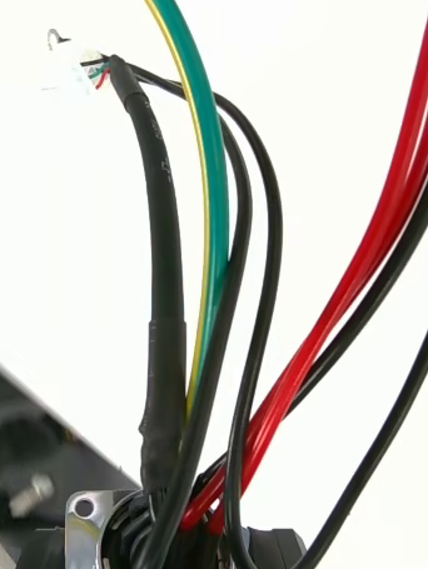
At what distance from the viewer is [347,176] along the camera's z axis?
0.35m

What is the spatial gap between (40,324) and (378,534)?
40.1 centimetres

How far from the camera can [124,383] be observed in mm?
467

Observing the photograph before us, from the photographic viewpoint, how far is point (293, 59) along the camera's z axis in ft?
1.25

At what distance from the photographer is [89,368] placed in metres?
0.50

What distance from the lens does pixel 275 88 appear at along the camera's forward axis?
38.9 centimetres

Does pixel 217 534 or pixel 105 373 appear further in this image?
pixel 105 373

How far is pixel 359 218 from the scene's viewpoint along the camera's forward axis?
34.6cm

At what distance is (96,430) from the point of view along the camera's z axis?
488mm

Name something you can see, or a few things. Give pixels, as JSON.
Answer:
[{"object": "harness", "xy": [217, 239]}]

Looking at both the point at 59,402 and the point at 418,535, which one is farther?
the point at 59,402

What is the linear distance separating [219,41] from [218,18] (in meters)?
0.02

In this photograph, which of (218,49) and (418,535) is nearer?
(418,535)

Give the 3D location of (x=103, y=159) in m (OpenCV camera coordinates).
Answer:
(-0.110, -0.123, 0.488)

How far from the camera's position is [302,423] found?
1.193ft

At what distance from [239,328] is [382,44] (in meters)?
0.22

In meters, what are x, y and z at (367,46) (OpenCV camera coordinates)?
(0.102, -0.159, 0.348)

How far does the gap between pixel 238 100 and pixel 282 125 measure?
0.160 ft
